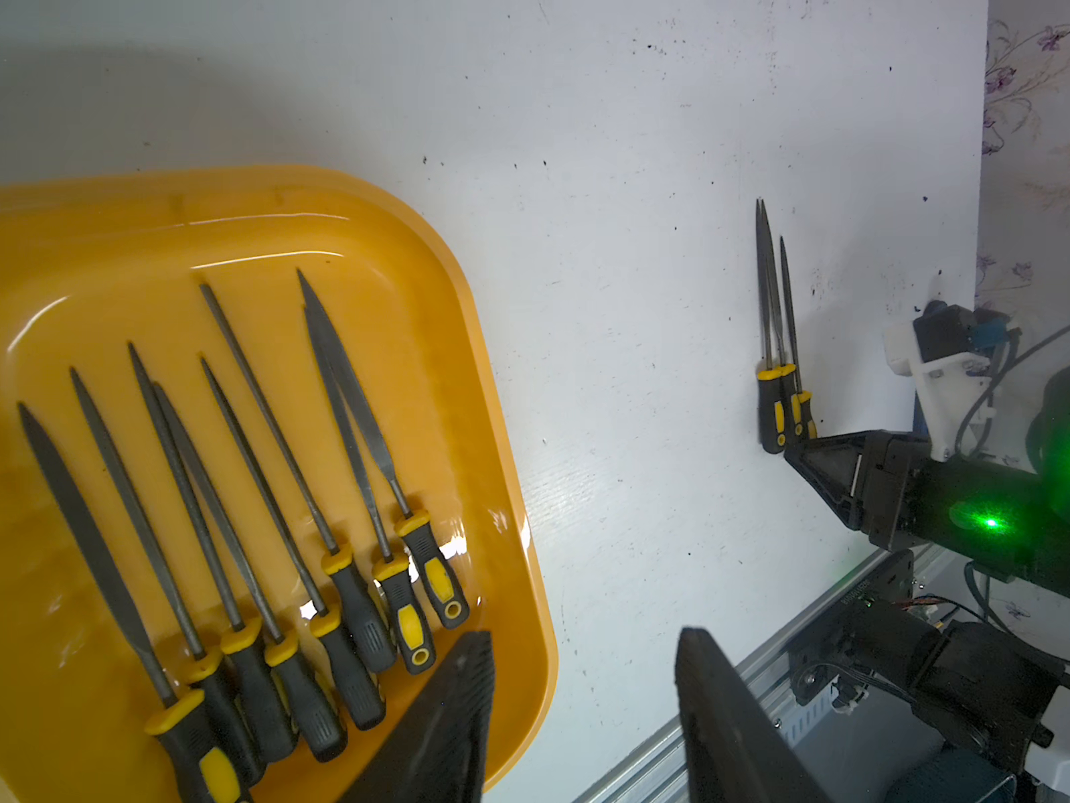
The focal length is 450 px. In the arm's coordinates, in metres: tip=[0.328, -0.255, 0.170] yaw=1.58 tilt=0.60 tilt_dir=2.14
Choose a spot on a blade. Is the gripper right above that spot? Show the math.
Blade: pixel (57, 475)
Going straight down, the gripper lands at: (432, 453)
Gap right in the image ≈ -0.132 m
Gap up in the image ≈ 0.012 m, after correcting for the viewing angle (in raw pixels, the point is below the landing spot)
Image right, in the arm's axes = (cos(yaw), sin(yaw)) = (cos(1.58), sin(1.58)) = (-0.009, 1.000)
Image up, in the arm's axes = (-sin(yaw), cos(yaw)) = (-1.000, -0.009)
Move = gap right * image right + gap up * image up = -0.132 * (-0.009, 1.000) + 0.012 * (-1.000, -0.009) = (-0.011, -0.132) m
Goal = tip + move = (0.328, -0.255) + (-0.011, -0.132) = (0.317, -0.387) m
Length of the move = sqrt((-0.011)^2 + (-0.132)^2) = 0.132 m
Lined up (within 0.02 m)? 0.132 >= 0.02, so no
